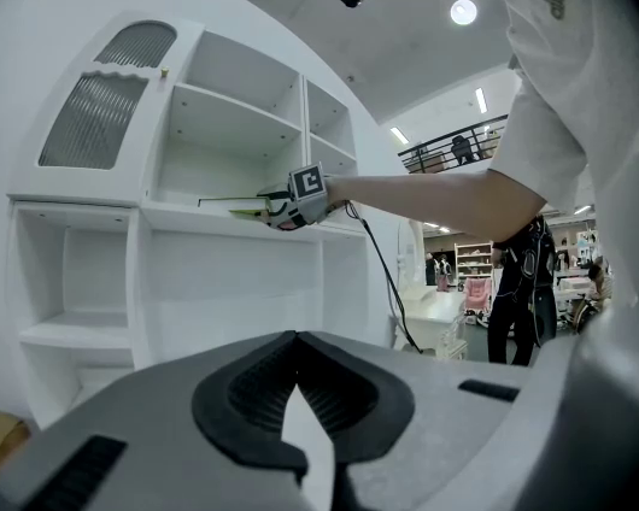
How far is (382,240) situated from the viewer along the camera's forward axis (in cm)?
125.5

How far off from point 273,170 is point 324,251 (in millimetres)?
425

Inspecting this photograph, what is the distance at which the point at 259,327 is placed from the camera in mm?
641

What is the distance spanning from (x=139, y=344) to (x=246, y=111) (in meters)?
0.617

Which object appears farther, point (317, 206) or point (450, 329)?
point (450, 329)

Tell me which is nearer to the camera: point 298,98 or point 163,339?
point 163,339

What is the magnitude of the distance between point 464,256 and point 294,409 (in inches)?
266.15

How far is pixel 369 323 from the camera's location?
0.699 meters

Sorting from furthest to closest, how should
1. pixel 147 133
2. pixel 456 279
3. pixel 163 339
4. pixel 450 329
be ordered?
pixel 456 279
pixel 450 329
pixel 163 339
pixel 147 133

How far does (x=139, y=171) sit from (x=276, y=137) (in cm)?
43.7

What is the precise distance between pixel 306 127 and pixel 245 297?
629 mm

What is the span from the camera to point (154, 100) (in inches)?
8.45

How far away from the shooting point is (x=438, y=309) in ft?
4.113

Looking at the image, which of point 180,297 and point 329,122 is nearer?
point 180,297

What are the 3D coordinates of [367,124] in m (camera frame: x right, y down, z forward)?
(0.446, -1.139, 1.371)

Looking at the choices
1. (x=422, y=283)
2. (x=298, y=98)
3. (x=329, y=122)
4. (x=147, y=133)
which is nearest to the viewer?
(x=147, y=133)

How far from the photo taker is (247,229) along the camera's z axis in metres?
0.496

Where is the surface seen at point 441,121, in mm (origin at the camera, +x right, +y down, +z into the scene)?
(3193, -3299, 3521)

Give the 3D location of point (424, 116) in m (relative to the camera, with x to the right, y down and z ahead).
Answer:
(2.689, -3.336, 3.493)

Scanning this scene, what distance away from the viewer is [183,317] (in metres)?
0.465

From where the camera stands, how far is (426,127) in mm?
3805

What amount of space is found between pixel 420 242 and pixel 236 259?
6.000 feet

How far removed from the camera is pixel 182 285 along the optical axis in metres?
0.471
